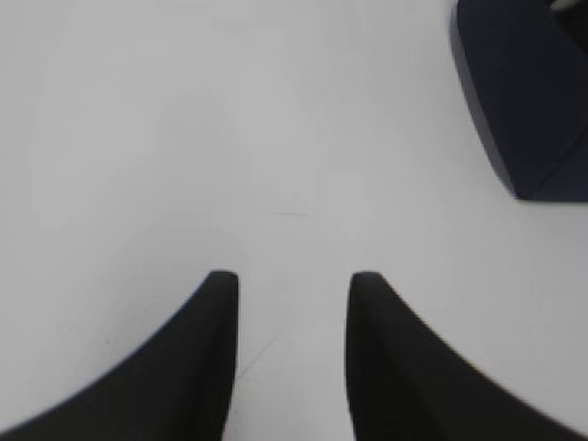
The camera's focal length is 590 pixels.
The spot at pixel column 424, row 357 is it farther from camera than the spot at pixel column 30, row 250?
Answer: no
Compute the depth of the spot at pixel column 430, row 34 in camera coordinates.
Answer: 54cm
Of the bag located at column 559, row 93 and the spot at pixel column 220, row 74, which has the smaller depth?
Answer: the bag located at column 559, row 93
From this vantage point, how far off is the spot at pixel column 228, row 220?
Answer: 42cm
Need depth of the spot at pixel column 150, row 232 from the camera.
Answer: 41cm
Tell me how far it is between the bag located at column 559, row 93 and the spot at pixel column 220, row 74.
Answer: 26cm
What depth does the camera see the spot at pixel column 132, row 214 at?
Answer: 42cm
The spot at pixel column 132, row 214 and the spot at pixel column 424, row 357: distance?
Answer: 35cm
